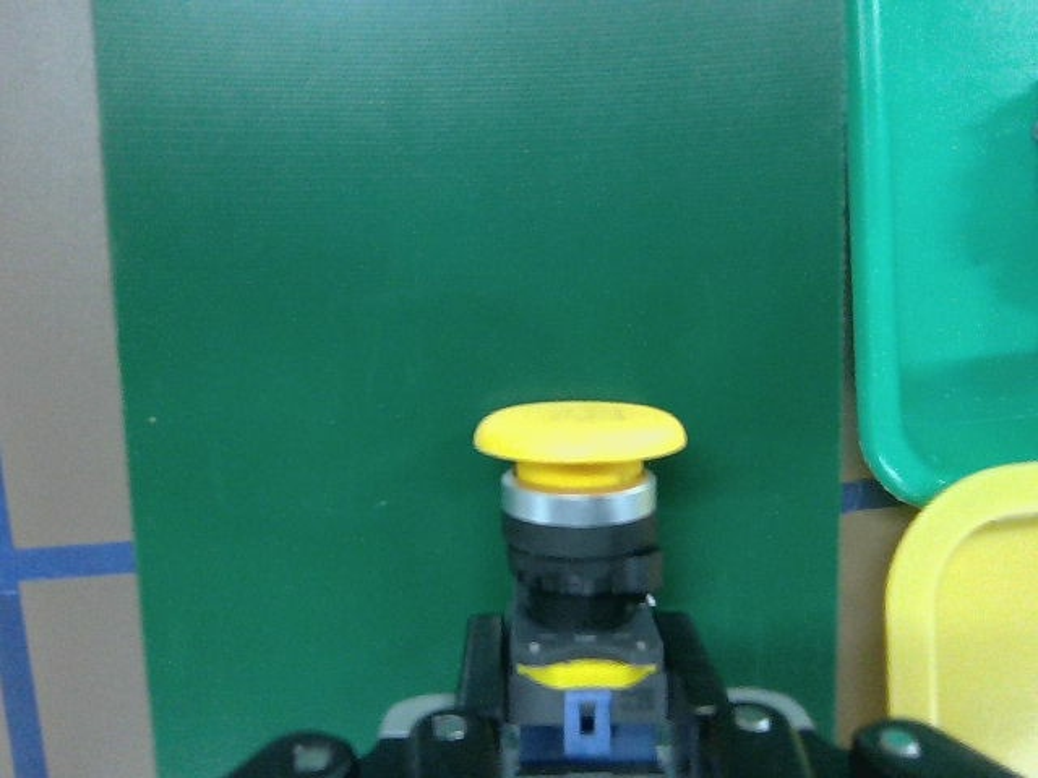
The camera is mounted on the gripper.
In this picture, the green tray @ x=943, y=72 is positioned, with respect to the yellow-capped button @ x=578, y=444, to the right.
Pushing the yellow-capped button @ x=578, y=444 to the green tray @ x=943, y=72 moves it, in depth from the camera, farther
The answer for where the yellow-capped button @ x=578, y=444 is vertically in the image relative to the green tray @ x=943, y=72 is down.
